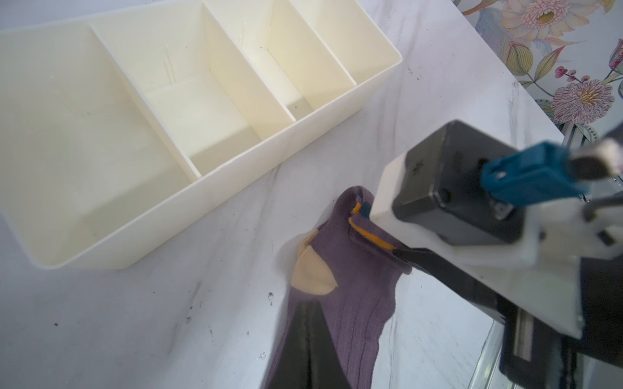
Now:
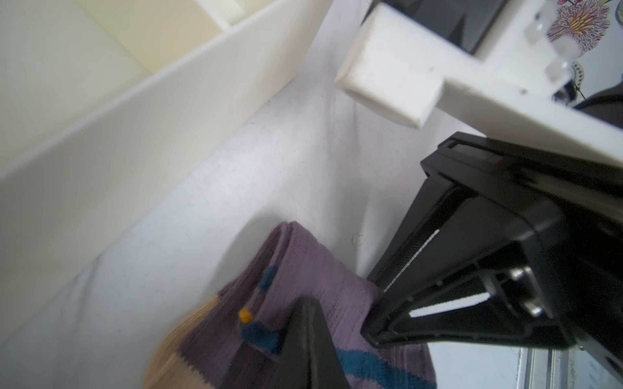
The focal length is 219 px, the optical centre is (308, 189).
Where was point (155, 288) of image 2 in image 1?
[297, 182]
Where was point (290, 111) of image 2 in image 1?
[358, 124]
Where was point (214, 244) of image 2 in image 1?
[320, 173]
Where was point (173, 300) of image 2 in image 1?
[303, 190]
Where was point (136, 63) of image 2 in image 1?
[298, 93]
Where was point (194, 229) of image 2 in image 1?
[313, 164]
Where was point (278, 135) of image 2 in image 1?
[352, 134]
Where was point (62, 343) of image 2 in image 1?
[267, 190]
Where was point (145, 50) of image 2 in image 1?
[308, 89]
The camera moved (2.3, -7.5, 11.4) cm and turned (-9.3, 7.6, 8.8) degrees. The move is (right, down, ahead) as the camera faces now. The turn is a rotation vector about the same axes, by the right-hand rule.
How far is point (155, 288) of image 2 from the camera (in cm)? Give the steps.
In image 1: (297, 182)
Lens distortion: small, but non-square pixels can throw off triangulation
Estimated depth ≈ 9.2 cm
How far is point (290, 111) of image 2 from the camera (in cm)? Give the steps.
In image 1: (358, 124)
Lens distortion: small
Without the rotation = (358, 124) rotated by (9.3, -7.6, -8.8) degrees = (317, 80)
Parallax in y = 80 - 111 = -31 px
Pixels from centre = 80 - 189 = -109 px
Depth = (focal length · move down - pixels from centre · move ahead) / parallax = (219 · (-7.5) - (-109) · 11.4) / (-31) = (-1642.5 - (-1242.6)) / (-31) = -399.9 / (-31) = 12.9 cm
